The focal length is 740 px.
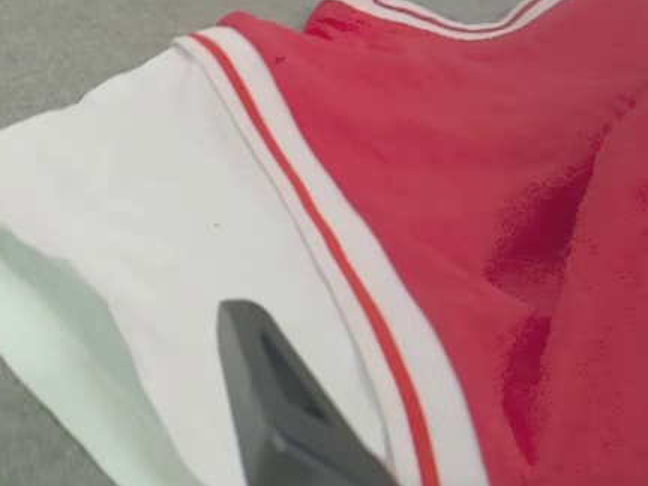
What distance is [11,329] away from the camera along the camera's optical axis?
0.17m

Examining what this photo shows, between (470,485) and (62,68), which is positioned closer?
(470,485)

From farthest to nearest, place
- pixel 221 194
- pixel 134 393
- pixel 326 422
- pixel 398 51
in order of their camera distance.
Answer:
pixel 398 51 > pixel 221 194 > pixel 134 393 > pixel 326 422

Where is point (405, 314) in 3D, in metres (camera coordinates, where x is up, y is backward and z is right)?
(-0.017, -0.195, 0.018)

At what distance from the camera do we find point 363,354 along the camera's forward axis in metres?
0.19

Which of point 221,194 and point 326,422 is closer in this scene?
point 326,422

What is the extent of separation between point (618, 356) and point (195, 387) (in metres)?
0.09

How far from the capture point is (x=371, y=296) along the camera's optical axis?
198 mm

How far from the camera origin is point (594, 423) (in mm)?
180

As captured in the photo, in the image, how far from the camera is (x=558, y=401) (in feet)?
0.59

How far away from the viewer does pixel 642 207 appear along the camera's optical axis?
19.7 cm

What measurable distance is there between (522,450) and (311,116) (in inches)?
4.47

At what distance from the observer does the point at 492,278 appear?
0.22 metres

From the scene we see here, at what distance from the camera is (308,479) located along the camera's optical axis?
82mm

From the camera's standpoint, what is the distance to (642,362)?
0.18 meters

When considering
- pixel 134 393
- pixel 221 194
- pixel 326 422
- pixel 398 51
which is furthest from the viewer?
pixel 398 51

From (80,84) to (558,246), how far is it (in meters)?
0.15

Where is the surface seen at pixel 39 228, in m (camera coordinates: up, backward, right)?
(0.003, -0.180, -0.071)

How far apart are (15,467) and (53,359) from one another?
2.6cm

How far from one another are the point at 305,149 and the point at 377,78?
0.05 m

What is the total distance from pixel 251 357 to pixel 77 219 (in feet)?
0.36

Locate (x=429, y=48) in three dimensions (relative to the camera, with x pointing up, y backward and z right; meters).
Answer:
(0.071, -0.291, 0.037)
